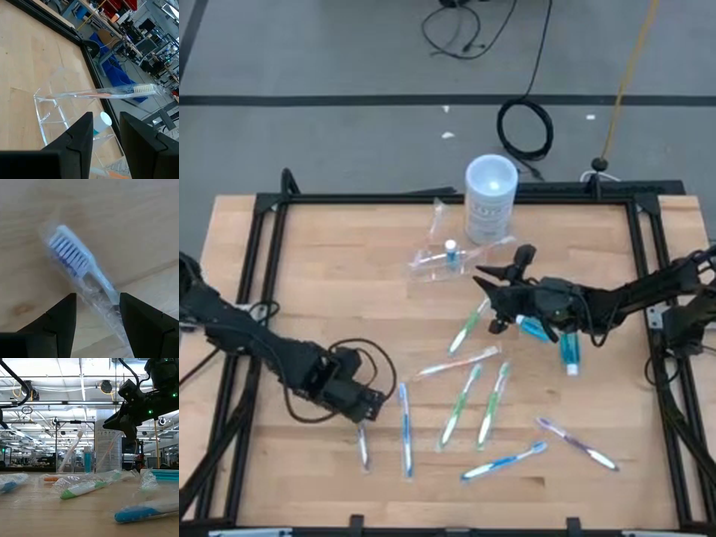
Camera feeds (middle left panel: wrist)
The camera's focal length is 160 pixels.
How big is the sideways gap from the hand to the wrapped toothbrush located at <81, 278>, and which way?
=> 0.4 in to the left.
